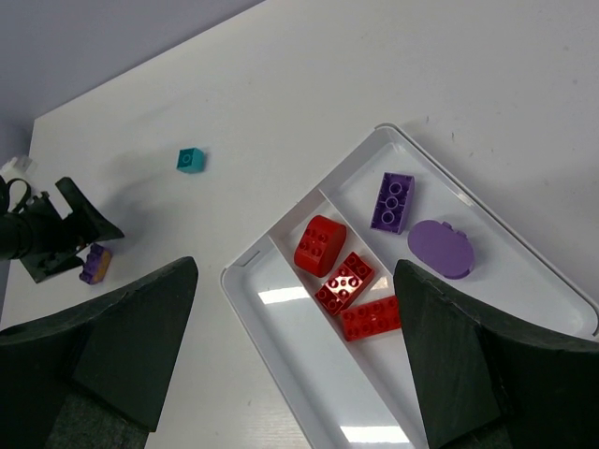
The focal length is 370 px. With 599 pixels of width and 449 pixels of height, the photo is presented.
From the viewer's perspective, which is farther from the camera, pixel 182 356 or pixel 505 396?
pixel 182 356

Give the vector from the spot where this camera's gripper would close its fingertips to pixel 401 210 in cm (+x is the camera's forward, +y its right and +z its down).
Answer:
(23.5, 10.4, -3.1)

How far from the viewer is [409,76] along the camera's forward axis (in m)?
0.437

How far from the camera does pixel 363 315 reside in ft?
1.188

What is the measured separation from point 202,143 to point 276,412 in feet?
1.265

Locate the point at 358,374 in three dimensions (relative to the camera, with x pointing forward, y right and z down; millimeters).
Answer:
(373, 53, 154)

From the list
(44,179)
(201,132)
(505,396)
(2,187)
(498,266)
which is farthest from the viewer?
(44,179)

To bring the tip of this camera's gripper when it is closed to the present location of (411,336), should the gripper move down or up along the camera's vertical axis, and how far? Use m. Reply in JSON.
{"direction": "down", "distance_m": 0.020}

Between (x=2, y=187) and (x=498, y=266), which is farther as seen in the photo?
(x=2, y=187)

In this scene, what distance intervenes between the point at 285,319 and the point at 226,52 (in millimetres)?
433

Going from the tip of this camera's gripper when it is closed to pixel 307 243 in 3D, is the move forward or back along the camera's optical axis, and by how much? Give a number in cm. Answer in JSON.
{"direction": "forward", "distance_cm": 24.3}

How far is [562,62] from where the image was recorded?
367mm

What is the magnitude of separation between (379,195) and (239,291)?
0.655 ft

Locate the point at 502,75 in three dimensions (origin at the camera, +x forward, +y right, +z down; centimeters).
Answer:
(39.0, 20.9, -15.8)

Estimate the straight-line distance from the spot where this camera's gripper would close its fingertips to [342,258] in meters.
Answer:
0.264

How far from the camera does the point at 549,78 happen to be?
14.51 inches

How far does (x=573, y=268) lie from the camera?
32.0 cm

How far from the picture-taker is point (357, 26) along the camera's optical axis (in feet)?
1.609

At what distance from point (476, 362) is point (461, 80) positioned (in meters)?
0.406

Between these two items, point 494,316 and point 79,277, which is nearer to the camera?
point 494,316

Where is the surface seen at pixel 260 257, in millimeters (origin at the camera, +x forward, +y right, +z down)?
(450, -57, 43)

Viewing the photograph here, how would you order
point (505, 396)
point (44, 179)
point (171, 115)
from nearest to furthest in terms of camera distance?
point (505, 396) → point (171, 115) → point (44, 179)

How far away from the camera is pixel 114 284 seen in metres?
0.568

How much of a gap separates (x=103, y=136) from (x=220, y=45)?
0.282 m

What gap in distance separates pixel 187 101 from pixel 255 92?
5.26 inches

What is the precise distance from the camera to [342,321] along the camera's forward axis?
381 mm

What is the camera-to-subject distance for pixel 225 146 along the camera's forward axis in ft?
1.766
